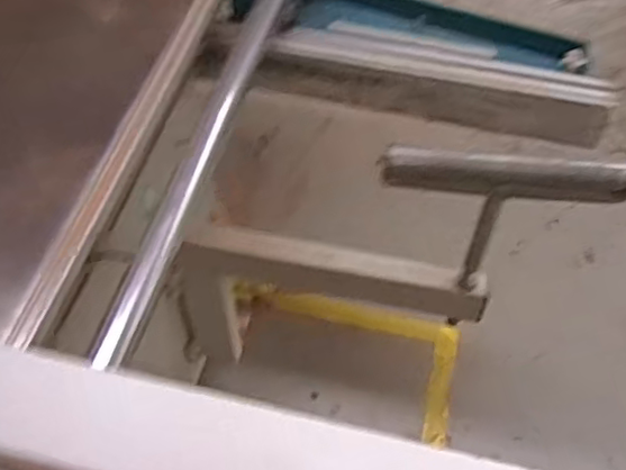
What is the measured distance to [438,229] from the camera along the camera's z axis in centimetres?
184.4

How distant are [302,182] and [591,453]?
2.976 ft

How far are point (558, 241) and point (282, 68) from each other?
87.5cm

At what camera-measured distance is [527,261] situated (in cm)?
161.3

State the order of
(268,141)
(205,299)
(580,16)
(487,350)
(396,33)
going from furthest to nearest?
(580,16), (268,141), (487,350), (205,299), (396,33)

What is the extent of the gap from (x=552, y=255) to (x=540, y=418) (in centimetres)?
38.2

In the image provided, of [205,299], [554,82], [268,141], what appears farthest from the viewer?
[268,141]

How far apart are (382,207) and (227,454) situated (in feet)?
4.36

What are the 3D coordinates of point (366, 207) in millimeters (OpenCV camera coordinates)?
(140, -71, 1840)

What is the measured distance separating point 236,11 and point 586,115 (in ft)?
1.72

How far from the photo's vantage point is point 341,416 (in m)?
1.45

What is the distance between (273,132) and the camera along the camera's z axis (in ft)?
5.86

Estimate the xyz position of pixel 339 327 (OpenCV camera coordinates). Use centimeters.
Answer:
(5.6, 19.1, 146.9)

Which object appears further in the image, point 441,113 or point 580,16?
point 580,16

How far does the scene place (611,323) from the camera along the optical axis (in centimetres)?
158.0

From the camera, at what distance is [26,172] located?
81.1 centimetres

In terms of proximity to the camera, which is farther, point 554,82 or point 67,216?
point 554,82

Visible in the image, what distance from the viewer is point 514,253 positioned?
161.3 cm

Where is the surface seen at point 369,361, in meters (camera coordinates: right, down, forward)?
(0.117, 0.263, 1.481)

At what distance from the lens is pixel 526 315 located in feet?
5.12

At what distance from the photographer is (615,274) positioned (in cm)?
162.8

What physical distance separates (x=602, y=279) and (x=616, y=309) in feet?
0.25
